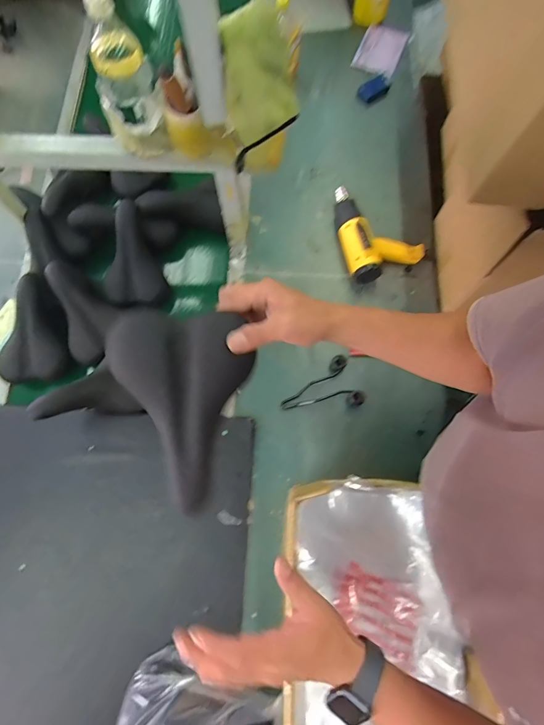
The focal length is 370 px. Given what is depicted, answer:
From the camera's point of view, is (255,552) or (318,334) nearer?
(318,334)

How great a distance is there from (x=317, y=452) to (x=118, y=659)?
0.579 m

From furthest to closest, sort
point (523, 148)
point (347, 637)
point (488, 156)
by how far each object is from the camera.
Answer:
point (488, 156)
point (523, 148)
point (347, 637)

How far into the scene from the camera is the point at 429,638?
0.672 metres

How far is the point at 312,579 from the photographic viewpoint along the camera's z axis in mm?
694

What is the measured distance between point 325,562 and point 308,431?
0.264 metres

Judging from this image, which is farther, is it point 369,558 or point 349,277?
point 349,277

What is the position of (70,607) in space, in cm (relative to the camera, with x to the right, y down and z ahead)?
(-41.3, 50.3, 75.7)

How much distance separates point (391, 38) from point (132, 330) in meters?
1.473

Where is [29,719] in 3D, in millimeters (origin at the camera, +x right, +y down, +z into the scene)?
(-469, 690, 714)

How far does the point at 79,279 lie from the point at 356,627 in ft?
3.122

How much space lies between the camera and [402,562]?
740 millimetres

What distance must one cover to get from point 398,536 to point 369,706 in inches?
16.64

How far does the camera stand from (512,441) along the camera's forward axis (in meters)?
0.278

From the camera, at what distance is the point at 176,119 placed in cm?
63.5

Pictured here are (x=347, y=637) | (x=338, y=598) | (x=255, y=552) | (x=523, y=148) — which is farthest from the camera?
(x=255, y=552)

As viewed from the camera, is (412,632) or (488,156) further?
(488,156)

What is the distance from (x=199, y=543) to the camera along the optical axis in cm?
77.9

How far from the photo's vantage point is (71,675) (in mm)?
743

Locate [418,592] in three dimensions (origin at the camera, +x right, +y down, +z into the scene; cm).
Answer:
(27.6, 43.4, 69.6)

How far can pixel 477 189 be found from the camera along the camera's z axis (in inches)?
41.65

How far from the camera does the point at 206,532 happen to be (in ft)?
2.574

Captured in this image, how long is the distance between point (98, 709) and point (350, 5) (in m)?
2.167
